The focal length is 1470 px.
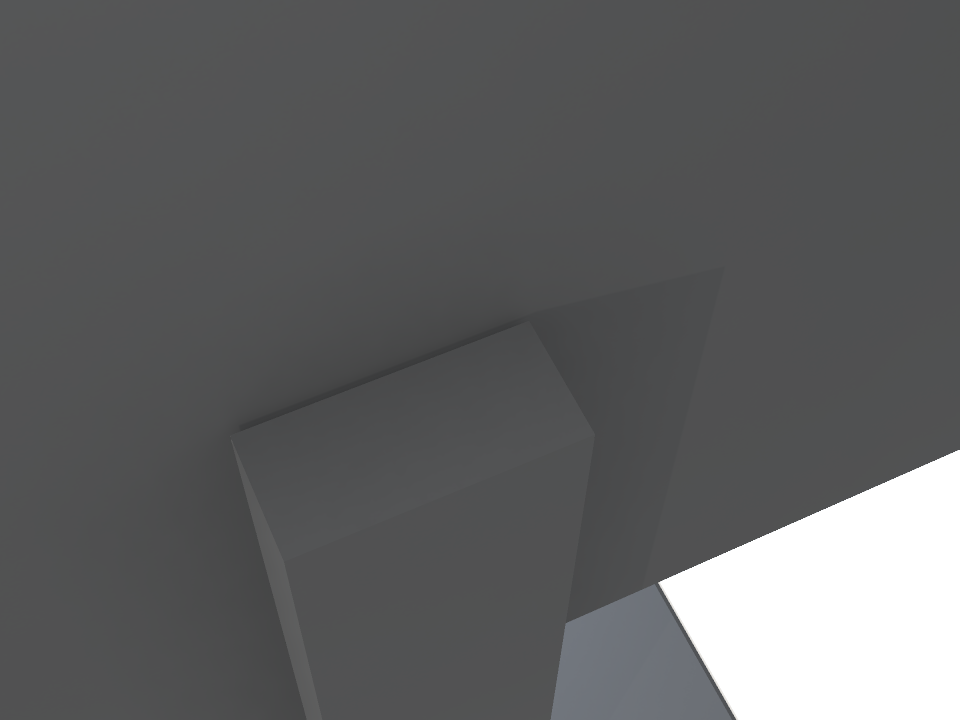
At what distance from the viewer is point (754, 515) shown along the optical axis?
392mm

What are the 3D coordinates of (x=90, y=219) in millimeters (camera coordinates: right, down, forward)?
(-50, -18, 189)

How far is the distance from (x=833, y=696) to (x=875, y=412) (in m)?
0.175

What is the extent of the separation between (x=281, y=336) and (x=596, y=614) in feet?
1.013

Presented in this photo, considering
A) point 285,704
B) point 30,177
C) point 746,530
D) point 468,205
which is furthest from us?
point 746,530

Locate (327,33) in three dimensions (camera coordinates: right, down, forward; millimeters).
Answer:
(-19, -40, 181)

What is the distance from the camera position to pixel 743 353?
308 millimetres

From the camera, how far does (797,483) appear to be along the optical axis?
387 mm

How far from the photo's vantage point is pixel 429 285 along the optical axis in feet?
0.772

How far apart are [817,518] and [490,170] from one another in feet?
1.187

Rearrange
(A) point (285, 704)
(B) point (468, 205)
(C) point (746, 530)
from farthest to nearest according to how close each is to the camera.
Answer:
(C) point (746, 530)
(A) point (285, 704)
(B) point (468, 205)

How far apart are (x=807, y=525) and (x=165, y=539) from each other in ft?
1.097

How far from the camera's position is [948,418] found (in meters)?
0.398

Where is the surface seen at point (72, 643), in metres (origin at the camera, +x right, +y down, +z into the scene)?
(-0.078, 0.054, 0.279)

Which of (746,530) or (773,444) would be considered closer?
(773,444)

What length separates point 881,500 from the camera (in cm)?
55.1

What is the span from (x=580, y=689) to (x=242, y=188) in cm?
33.8

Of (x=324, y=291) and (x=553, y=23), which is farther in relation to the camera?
(x=324, y=291)

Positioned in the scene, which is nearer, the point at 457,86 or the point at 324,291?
the point at 457,86

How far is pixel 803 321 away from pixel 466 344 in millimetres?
88

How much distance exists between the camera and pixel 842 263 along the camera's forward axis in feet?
0.965

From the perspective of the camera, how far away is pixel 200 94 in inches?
7.07

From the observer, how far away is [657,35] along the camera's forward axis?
210 millimetres
